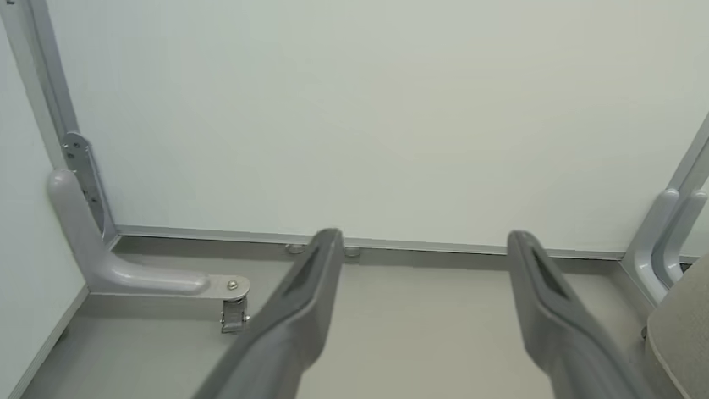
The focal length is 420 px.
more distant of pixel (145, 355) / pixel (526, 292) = pixel (145, 355)
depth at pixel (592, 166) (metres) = 0.658
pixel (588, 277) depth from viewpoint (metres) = 0.801
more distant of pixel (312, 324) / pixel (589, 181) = pixel (589, 181)
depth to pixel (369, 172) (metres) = 0.668
